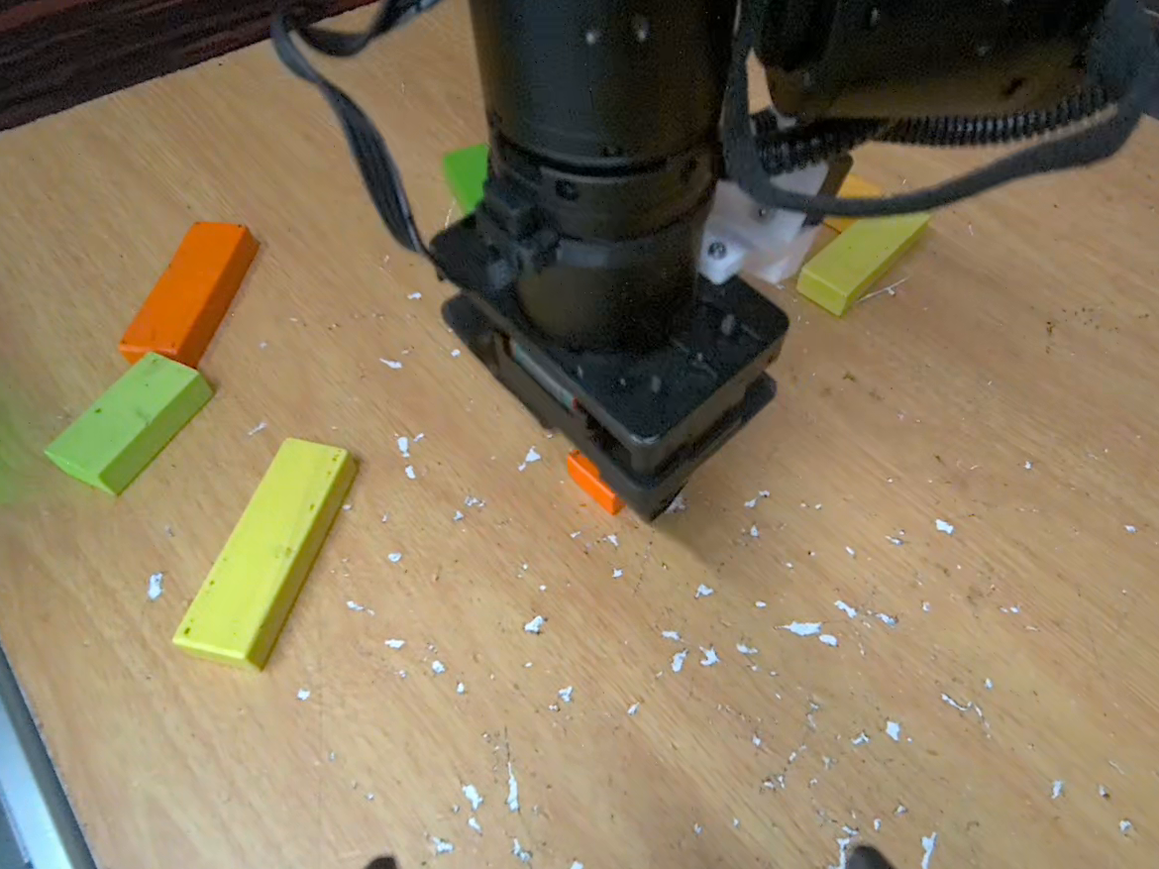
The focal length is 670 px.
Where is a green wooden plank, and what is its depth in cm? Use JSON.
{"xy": [460, 172], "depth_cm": 38.7}
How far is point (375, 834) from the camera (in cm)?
22.3
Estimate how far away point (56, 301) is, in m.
0.343
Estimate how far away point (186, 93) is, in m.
0.442
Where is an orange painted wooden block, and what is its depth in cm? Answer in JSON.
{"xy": [189, 300], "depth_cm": 32.7}
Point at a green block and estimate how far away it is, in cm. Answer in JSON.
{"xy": [150, 403], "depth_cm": 29.4}
